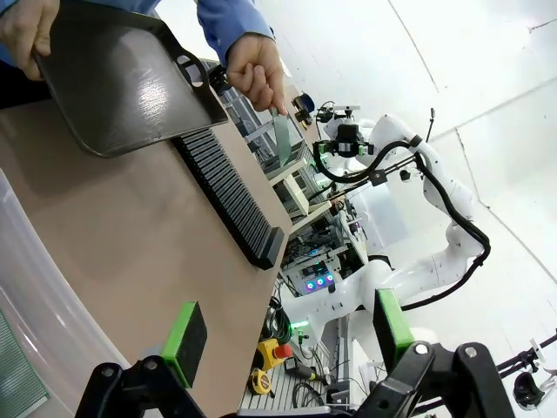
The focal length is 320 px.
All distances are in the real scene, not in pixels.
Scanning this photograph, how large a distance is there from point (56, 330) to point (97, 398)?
238 millimetres

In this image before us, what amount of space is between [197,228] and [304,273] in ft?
8.465

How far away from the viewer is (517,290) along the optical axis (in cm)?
261.2

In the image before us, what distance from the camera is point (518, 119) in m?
3.643

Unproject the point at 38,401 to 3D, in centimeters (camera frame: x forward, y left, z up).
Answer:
(20.6, 23.9, -18.8)

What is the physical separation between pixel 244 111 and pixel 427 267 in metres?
3.334

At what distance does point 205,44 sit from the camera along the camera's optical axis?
1.171 meters

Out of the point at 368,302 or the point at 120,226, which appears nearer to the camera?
the point at 120,226

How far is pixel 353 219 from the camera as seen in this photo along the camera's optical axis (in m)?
2.749

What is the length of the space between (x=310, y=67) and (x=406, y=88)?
134.4 centimetres

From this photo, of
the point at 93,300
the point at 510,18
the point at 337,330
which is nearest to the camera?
the point at 93,300

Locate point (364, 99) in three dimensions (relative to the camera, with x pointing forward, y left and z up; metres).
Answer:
(3.985, -1.166, 1.544)

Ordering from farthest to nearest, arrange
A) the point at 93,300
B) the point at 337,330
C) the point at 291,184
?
the point at 291,184 > the point at 337,330 > the point at 93,300

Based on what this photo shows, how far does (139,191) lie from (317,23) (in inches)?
157.32

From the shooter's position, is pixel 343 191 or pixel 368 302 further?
pixel 343 191

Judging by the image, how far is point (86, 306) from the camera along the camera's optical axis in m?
0.323

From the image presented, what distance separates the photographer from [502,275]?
114.96 inches

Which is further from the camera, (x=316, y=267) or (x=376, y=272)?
(x=316, y=267)

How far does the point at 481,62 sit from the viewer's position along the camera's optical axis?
11.156 ft

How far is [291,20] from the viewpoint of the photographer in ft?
11.832

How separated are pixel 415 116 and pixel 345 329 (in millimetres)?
3598

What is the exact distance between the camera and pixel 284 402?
32.80 inches

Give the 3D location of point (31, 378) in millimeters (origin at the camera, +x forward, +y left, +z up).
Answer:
(214, 247, -165)
